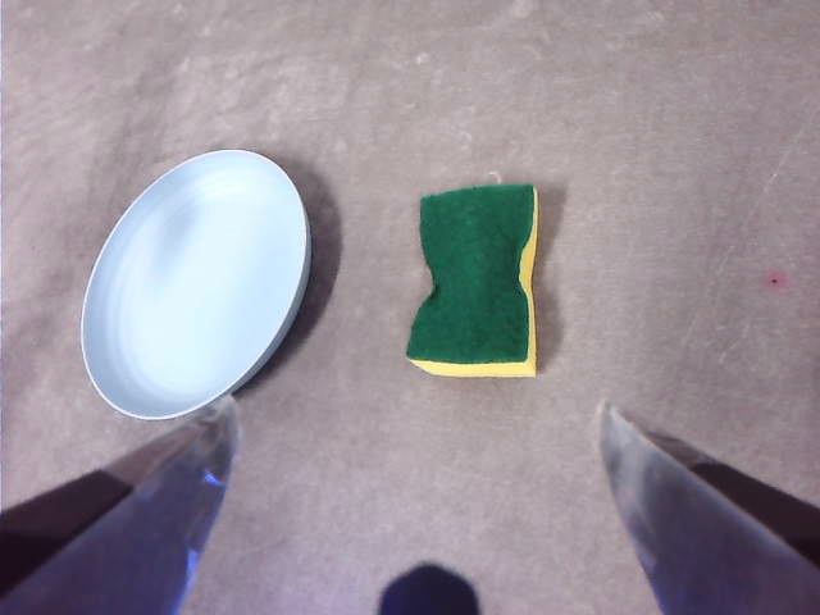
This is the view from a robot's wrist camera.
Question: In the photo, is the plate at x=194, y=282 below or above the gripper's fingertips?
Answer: above

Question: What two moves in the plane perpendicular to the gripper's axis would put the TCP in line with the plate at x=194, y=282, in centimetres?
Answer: left by 16.5 / down by 6.6

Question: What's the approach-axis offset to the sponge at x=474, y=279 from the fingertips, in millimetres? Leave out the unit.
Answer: 170

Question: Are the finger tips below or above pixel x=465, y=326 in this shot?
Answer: below

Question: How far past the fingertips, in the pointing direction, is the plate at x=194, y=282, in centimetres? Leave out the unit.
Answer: 28.8

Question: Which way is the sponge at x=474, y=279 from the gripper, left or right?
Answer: right

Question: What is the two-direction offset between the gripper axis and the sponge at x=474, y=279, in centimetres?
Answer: right by 2.9 / down by 2.4

